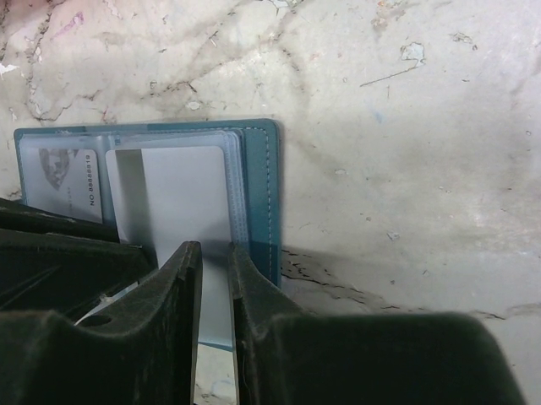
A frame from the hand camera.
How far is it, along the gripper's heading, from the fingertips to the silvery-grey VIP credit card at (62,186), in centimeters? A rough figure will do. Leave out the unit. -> 5
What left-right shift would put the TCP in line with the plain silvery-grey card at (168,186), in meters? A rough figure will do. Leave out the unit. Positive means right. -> -0.02
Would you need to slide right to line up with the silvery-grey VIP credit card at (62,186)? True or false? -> False
